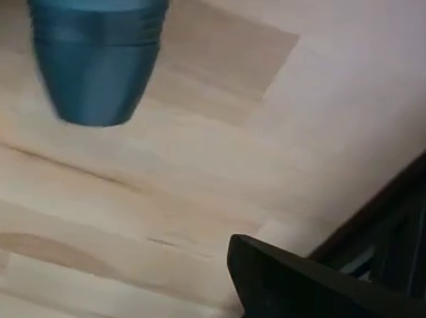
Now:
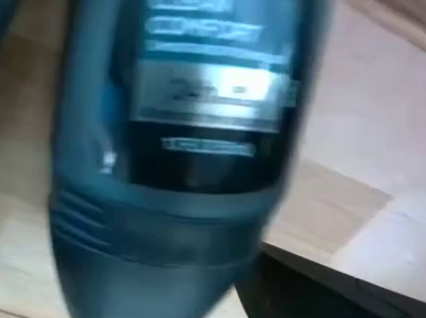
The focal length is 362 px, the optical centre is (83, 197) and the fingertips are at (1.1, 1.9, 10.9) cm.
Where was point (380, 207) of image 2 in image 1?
[292, 46]
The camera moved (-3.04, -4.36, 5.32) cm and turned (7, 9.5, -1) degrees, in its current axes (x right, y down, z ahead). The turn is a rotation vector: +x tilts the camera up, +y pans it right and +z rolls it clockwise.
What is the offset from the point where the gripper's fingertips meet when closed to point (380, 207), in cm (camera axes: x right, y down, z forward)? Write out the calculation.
Same point in image 1: (292, 46)
Lens distortion: small
Corrected for the turn = (292, 46) rotated by (-7, -9.5, 1) degrees = (214, 107)
Disparity in x = 214 - 380 = -166 px
Pixels from centre = 214 - 83 = 131 px
Depth = (focal length · move right - pixels from centre · move ahead) / disparity = (362 · (-3.04) - 131 · 5.32) / (-166) = (-1100.48 - 696.92) / (-166) = -1797.4 / (-166) = 10.8 cm
Right of the camera = (x - centre x) · depth / focal length = (380 - 83) · 10.8 / 362 = 8.9 cm
Down from the camera = (y - centre y) · depth / focal length = (207 - 197) · 10.8 / 362 = 0.3 cm
From the fingertips = (right, down, depth) - fingertips = (8.9, 0.3, 10.8) - (1.1, 1.9, 10.9) = (7.8, -1.6, -0.1) cm
Would the fingertips close on that exact spot? no
